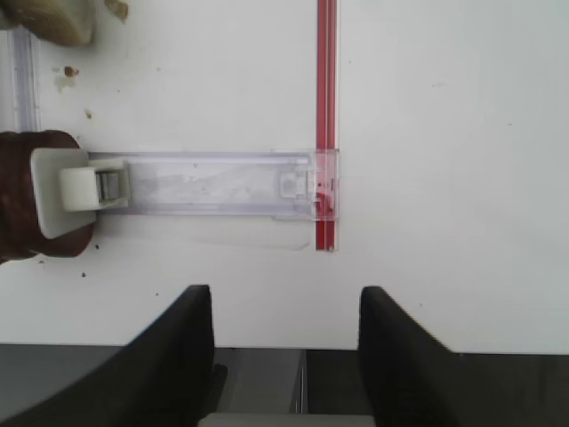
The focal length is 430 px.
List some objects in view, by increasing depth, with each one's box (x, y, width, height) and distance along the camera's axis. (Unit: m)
1. red stick: [316, 0, 21, 251]; 0.233 m
2. clear plastic strip: [10, 28, 30, 104]; 0.236 m
3. brown crumb: [64, 66, 15, 11]; 0.237 m
4. clear plastic case: [91, 151, 247, 69]; 0.239 m

